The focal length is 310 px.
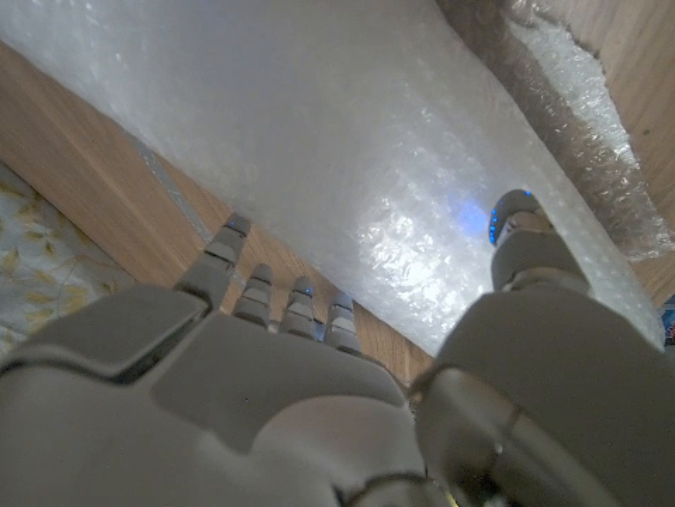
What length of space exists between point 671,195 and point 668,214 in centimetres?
1.7

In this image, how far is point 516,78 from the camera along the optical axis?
7.24 inches

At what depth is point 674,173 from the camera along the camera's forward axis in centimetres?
20.4

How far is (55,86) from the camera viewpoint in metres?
0.28

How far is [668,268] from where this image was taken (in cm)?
25.7

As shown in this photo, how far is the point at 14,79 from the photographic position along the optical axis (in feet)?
0.93

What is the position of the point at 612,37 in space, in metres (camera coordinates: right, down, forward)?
(0.134, -0.098, 0.164)

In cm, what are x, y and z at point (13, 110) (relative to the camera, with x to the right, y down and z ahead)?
(-34.3, -13.9, 31.7)

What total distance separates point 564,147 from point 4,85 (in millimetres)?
481

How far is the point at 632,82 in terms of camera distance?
17.5 centimetres

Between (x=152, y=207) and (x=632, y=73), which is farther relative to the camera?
(x=152, y=207)

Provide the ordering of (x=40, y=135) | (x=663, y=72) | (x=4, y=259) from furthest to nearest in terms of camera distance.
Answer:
(x=4, y=259)
(x=40, y=135)
(x=663, y=72)

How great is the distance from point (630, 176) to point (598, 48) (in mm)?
85

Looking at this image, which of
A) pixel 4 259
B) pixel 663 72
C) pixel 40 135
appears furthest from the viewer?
pixel 4 259

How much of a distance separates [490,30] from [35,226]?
0.57 m

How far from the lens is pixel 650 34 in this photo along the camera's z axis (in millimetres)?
160

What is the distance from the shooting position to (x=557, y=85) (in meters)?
0.18

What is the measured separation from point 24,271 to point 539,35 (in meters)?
0.60

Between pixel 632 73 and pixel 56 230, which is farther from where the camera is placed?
pixel 56 230

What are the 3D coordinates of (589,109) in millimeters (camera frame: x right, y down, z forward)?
(143, -75, 187)

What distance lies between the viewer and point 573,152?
0.677 feet

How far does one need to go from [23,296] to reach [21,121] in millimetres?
218

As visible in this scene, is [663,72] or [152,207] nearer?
[663,72]
